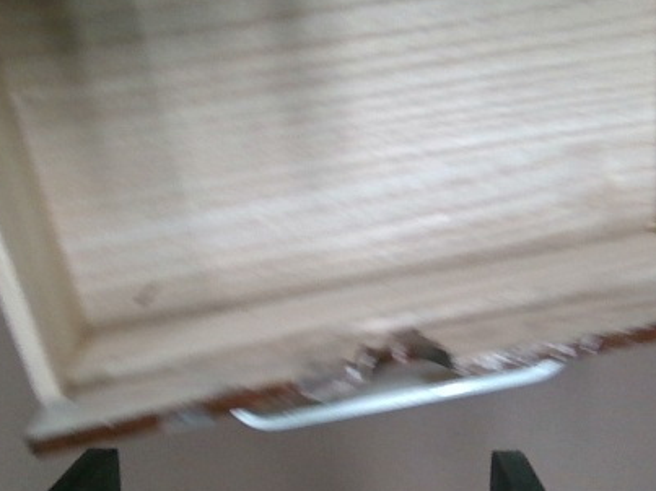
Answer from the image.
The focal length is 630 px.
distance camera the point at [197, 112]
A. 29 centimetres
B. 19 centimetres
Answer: A
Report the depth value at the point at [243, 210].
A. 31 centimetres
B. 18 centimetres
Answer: A
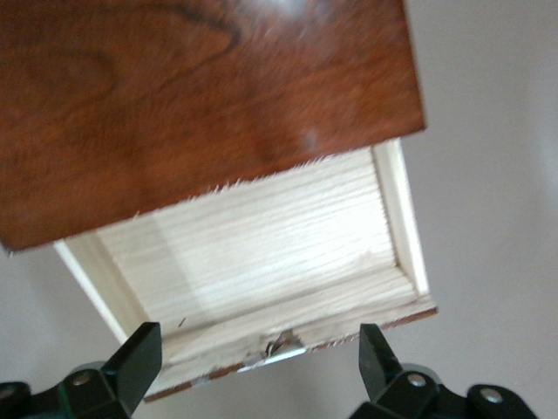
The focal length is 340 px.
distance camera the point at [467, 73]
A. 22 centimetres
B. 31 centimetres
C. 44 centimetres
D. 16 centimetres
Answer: C
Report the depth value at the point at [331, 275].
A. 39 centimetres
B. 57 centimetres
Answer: A
